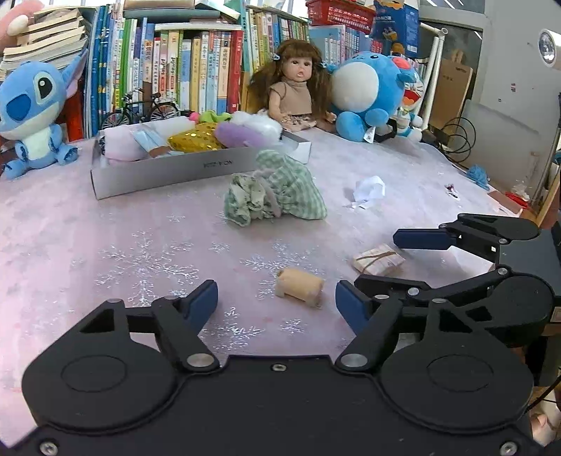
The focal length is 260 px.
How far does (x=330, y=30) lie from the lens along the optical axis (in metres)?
0.618

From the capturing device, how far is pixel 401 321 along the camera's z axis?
8.3 cm

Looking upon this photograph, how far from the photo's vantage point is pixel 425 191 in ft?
1.254

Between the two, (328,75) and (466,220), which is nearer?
(466,220)

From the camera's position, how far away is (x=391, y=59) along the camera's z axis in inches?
20.03

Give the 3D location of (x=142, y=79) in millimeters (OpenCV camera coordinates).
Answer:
(-295, -306, 449)

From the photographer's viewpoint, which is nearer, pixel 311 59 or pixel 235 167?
pixel 235 167

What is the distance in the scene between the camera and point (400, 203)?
32.9 centimetres

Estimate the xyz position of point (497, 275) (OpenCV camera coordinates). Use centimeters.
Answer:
(13.7, 3.4, 11.9)

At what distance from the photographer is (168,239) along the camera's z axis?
20.9 centimetres

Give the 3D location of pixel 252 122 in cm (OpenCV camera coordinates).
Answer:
(-4.0, -15.0, 37.7)

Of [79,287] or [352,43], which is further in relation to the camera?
[352,43]

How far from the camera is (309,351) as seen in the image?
14.3 centimetres

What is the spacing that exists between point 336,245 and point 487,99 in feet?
2.765

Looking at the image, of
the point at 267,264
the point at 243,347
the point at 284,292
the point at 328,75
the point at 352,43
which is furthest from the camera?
the point at 352,43

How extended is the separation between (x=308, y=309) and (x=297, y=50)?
21.03 inches

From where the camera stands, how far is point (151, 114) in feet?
1.573

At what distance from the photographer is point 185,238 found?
0.214 m

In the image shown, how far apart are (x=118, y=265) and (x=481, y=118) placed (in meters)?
0.990

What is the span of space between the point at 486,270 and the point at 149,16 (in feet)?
2.367

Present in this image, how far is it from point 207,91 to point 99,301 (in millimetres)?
558

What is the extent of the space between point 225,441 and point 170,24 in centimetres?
63.7

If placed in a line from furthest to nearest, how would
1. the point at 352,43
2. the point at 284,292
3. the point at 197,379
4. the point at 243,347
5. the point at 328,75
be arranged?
the point at 352,43
the point at 328,75
the point at 284,292
the point at 243,347
the point at 197,379
